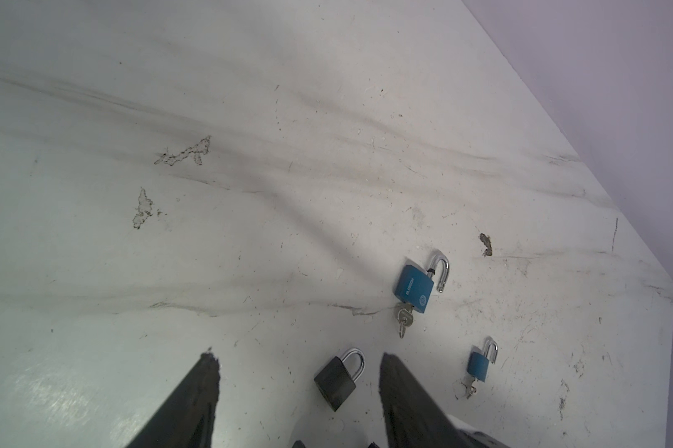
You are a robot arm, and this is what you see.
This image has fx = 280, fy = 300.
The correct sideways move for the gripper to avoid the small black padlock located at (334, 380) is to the left.
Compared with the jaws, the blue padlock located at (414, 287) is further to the right in the image.
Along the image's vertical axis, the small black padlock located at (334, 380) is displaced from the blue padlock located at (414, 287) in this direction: down.
